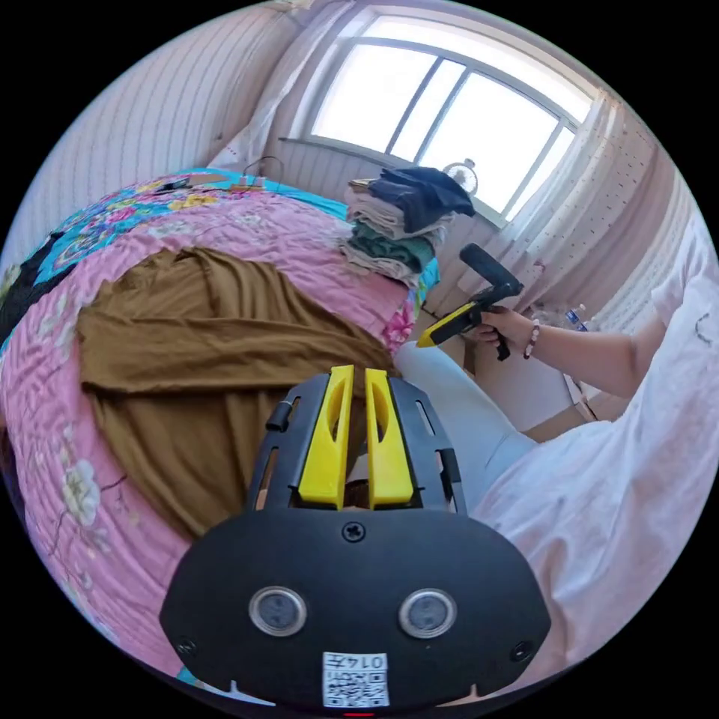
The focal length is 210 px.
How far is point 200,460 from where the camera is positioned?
0.648 ft

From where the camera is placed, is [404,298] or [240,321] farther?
[404,298]

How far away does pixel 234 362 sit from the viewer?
0.284m

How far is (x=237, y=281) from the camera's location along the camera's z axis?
14.44 inches

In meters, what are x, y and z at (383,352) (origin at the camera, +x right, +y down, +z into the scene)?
(0.045, -0.030, 0.450)

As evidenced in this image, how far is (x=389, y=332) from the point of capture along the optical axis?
19.98 inches

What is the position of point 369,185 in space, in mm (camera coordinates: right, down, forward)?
(21, -569, 516)

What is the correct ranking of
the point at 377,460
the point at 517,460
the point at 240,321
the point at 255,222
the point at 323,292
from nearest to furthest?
the point at 377,460 < the point at 517,460 < the point at 240,321 < the point at 323,292 < the point at 255,222

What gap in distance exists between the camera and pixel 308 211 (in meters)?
0.809

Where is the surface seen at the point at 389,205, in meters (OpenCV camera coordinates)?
(0.083, -0.497, 0.536)

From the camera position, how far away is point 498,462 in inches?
10.33

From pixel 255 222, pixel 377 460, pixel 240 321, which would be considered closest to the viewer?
pixel 377 460

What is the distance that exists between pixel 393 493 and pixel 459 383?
0.382 meters

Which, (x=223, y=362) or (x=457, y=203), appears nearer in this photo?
(x=223, y=362)

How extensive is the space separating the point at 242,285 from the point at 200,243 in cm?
28.5

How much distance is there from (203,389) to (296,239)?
563mm

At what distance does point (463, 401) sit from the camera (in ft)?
1.186

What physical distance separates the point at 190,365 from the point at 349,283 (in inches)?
16.44

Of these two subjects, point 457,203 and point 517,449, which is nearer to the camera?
point 517,449

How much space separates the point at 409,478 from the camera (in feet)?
0.215

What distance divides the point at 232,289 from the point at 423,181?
59.7 cm

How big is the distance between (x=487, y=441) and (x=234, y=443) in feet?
1.225

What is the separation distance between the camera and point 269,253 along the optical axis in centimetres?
49.1
